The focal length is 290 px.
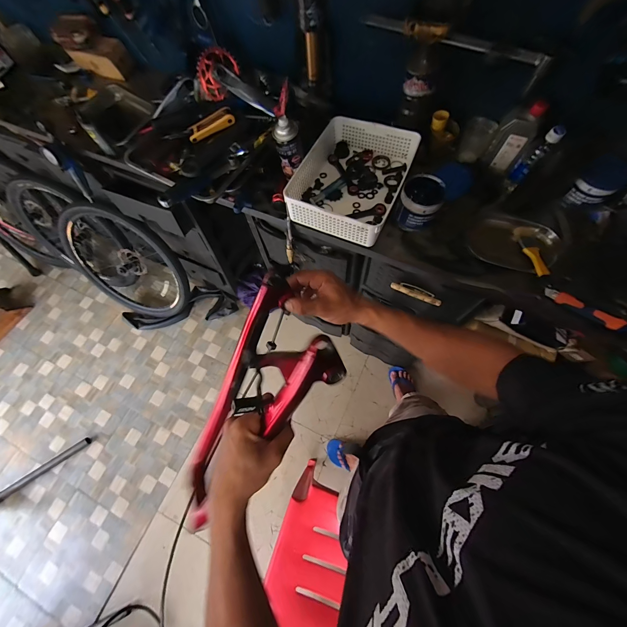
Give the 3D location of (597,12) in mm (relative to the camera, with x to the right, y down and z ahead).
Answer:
(512, -543, 517)

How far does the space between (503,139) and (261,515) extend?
1.567 meters

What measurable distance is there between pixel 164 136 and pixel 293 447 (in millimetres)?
1275

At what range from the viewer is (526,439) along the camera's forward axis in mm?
278

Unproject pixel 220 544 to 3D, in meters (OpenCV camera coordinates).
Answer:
(-0.104, 0.259, 0.321)

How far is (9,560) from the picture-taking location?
4.189ft

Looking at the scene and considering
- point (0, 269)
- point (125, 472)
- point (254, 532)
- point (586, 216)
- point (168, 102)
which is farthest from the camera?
point (0, 269)

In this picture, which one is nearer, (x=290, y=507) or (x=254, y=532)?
(x=290, y=507)

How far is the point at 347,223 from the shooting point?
2.110ft

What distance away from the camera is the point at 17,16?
3.578 ft

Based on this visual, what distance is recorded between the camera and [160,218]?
105.6 cm

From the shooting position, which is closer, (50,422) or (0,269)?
(50,422)

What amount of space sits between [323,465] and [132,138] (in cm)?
145.6

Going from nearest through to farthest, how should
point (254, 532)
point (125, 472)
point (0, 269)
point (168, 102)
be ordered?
point (168, 102) < point (254, 532) < point (125, 472) < point (0, 269)

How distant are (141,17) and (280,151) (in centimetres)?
59.2

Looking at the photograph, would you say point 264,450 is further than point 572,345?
No

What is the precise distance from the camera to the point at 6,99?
101.6 centimetres

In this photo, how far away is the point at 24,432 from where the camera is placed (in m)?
1.466

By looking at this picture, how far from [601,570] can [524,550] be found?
0.036 metres

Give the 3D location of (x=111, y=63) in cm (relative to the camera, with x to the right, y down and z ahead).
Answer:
(-70.9, -87.7, 100.7)

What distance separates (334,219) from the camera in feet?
2.149

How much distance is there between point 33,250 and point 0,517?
1.464 metres

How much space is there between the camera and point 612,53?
1.784 ft
